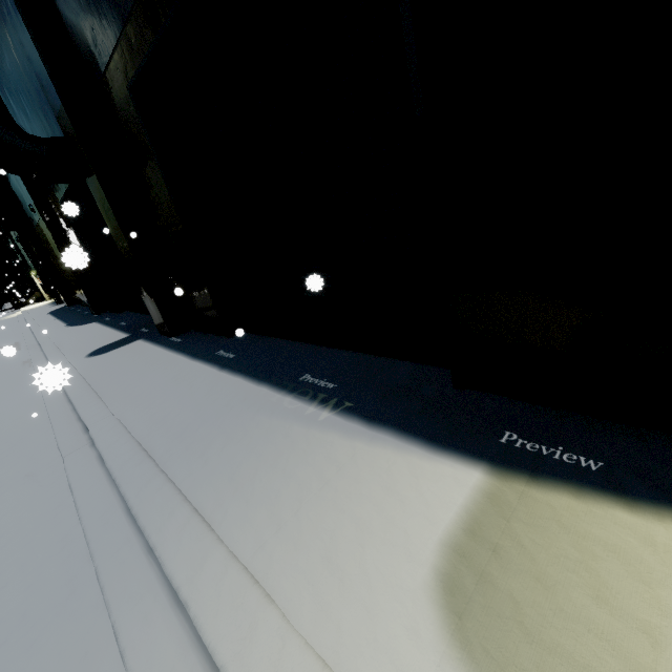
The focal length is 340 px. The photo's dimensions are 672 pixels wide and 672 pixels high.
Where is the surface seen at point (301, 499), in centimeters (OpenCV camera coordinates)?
(-27, 127, 262)

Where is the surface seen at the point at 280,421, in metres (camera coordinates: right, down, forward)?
(-0.60, 0.93, 3.66)

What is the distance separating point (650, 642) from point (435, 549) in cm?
95

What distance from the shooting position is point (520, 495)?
7.21ft

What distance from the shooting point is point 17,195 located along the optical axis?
64.6 feet

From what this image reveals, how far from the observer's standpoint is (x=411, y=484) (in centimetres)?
247

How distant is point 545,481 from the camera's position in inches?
88.0

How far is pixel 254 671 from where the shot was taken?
65.1 inches

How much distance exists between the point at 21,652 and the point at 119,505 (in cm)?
113

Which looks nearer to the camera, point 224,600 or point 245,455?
point 224,600

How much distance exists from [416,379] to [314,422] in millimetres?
1225

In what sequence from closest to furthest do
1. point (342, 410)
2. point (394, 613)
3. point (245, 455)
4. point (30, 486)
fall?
1. point (394, 613)
2. point (245, 455)
3. point (342, 410)
4. point (30, 486)

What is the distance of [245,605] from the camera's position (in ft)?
6.42

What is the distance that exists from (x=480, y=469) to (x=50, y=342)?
1411 cm

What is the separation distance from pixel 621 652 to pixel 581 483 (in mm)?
907

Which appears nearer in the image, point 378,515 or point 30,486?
point 378,515

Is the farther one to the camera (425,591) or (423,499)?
(423,499)

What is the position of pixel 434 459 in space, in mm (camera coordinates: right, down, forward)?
(774, 973, 2650)

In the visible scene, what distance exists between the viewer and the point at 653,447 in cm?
227

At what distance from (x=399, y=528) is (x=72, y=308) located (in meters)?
25.2

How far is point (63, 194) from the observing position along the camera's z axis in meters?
11.5

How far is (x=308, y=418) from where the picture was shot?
3.60 m

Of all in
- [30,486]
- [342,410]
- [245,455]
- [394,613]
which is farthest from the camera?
[30,486]
